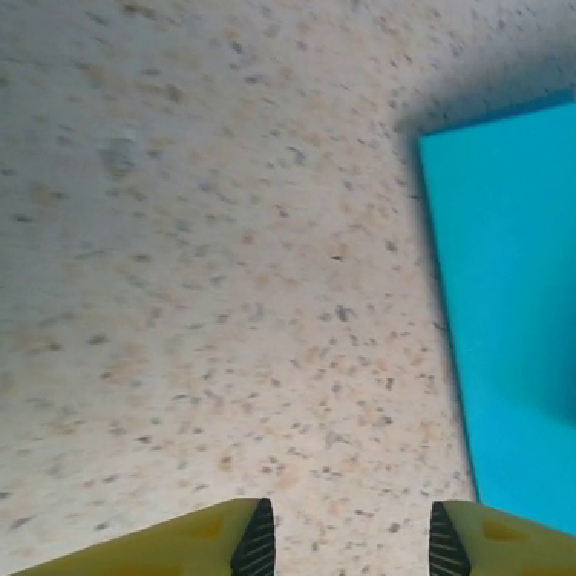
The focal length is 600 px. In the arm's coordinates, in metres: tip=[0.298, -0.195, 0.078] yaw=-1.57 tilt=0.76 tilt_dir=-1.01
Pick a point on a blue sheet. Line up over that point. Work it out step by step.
Blue sheet: at (555, 204)
Where the gripper would land: (180, 428)
Offset right in the picture: about 0.121 m
Offset up in the picture: about 0.058 m
Picture right, in the arm's axes = (cos(yaw), sin(yaw)) = (cos(-1.57), sin(-1.57)) = (0.001, -1.000)
Picture up, in the arm's axes = (-sin(yaw), cos(yaw)) = (1.000, 0.001)
Move = offset right * picture right + offset up * picture up = 0.121 * (0.001, -1.000) + 0.058 * (1.000, 0.001) = (0.058, -0.121) m
Goal = tip + move = (0.298, -0.195) + (0.058, -0.121) = (0.356, -0.316) m
Length of the move = sqrt(0.058^2 + (-0.121)^2) = 0.134 m
Lined up already (within 0.02 m)? 0.134 >= 0.02, so no
